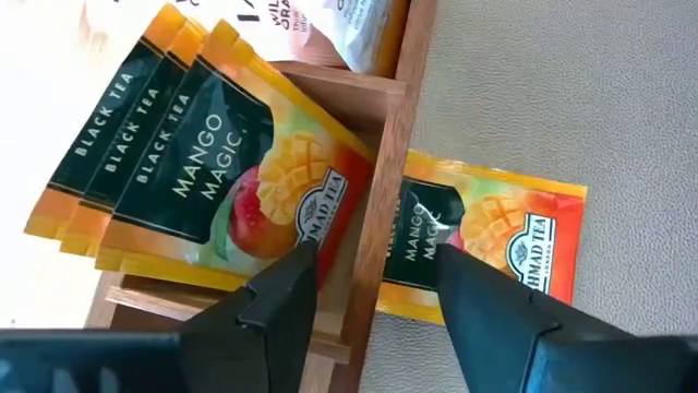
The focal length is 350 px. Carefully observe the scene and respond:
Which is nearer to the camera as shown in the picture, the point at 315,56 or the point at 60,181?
the point at 60,181

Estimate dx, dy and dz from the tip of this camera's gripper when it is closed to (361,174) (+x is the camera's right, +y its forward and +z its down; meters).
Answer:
(-0.006, 0.018, -0.028)

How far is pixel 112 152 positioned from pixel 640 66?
199 mm

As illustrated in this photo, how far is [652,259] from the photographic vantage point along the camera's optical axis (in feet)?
0.457

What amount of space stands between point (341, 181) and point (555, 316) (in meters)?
0.076

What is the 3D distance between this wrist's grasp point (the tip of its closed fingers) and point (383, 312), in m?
0.039

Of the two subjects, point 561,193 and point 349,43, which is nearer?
point 349,43

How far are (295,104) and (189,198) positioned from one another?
0.131 ft

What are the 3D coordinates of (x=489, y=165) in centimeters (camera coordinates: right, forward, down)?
(5.7, 14.7, -1.4)

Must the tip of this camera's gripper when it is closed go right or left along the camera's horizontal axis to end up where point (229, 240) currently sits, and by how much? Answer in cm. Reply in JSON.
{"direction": "left", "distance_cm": 4.4}

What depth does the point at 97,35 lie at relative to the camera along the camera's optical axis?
0.529ft

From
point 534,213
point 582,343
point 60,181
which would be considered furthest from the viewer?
point 534,213

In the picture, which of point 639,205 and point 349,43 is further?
point 639,205

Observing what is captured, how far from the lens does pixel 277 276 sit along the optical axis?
80mm

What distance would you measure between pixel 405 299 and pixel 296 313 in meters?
0.071

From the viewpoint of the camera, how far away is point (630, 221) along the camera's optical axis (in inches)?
5.58

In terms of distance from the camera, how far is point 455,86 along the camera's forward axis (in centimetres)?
15.2

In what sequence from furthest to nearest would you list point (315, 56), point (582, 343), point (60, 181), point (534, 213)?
point (534, 213)
point (315, 56)
point (60, 181)
point (582, 343)

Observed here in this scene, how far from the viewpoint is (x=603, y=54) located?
15.2cm

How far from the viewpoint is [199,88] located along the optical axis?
8.9 cm

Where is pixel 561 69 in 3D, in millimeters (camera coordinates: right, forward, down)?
(91, 152, -57)

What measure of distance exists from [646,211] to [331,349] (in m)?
0.139

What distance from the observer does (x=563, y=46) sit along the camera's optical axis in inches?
6.05

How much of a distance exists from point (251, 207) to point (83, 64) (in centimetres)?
12.7

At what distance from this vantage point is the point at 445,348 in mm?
137

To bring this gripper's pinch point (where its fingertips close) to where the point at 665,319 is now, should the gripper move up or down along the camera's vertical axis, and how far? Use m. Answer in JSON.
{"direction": "down", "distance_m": 0.027}

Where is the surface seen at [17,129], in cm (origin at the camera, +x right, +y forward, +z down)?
(-14.8, 15.6, -3.1)
